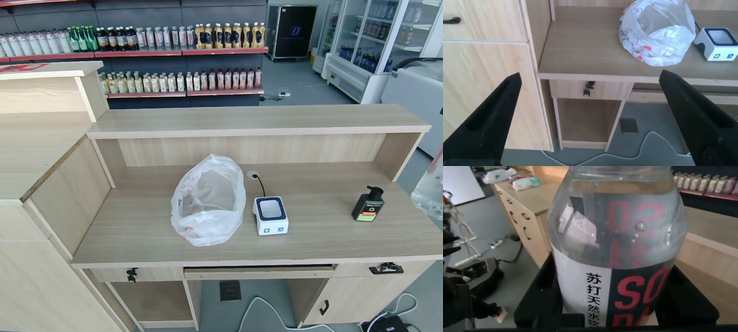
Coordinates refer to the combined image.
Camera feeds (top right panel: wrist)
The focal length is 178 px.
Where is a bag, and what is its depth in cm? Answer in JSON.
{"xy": [657, 19], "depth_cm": 65.2}
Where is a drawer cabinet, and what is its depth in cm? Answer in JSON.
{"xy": [464, 66], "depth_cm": 51.0}
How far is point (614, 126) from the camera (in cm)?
77.6
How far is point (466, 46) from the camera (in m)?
0.458
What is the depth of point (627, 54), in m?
0.574
